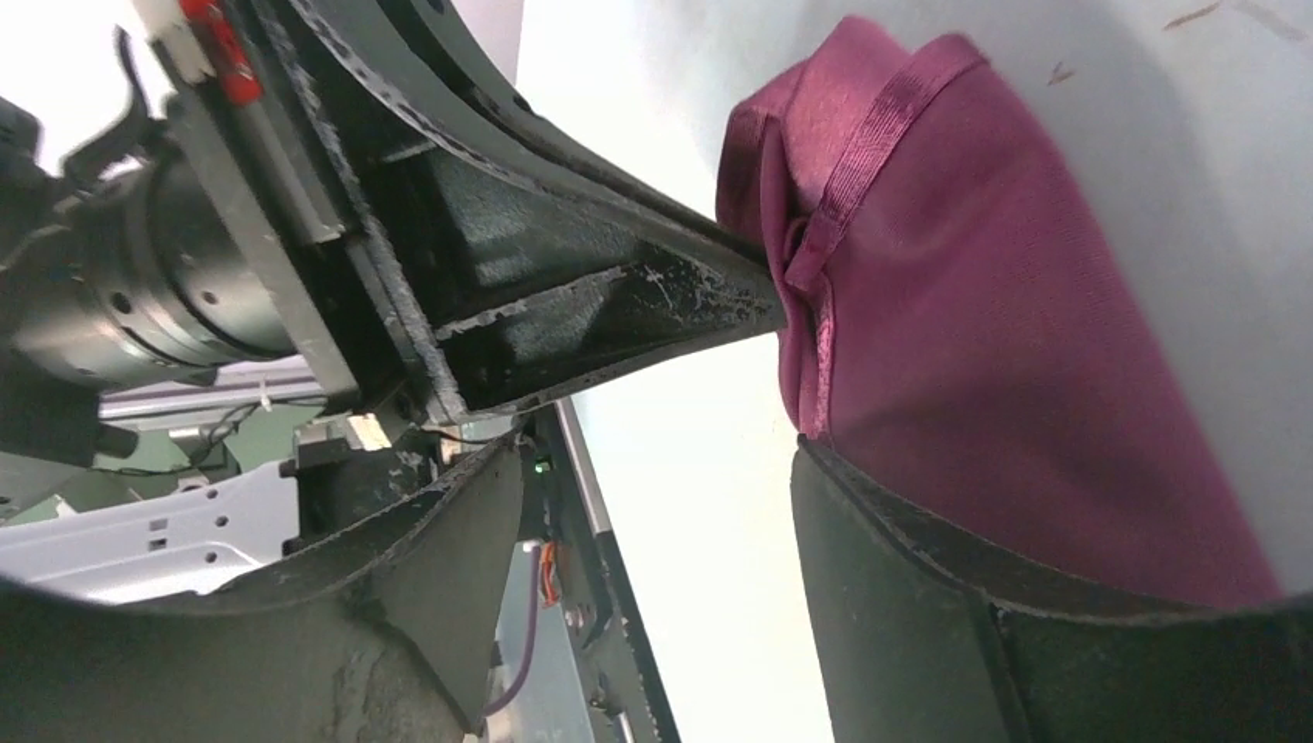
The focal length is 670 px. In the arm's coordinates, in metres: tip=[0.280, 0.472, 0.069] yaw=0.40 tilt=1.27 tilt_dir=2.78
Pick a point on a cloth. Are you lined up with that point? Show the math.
Cloth: pixel (977, 375)
Where the gripper would land if lowered straight down: (849, 424)
Error right in the image ≈ 0.053 m
Error up in the image ≈ 0.023 m
Image right, in the arm's axes = (cos(yaw), sin(yaw)) = (cos(0.40), sin(0.40)) = (0.921, 0.389)
Image up, in the arm's axes = (-sin(yaw), cos(yaw)) = (-0.389, 0.921)
Move = error right × image right + error up × image up = 0.053 × (0.921, 0.389) + 0.023 × (-0.389, 0.921) = (0.040, 0.042) m
New position = tip + move = (0.280, 0.472) + (0.040, 0.042) = (0.320, 0.514) m
Length of the move = √(0.040² + 0.042²) = 0.058 m
Lined up (within 0.02 m)? 0.058 ≥ 0.02, so no
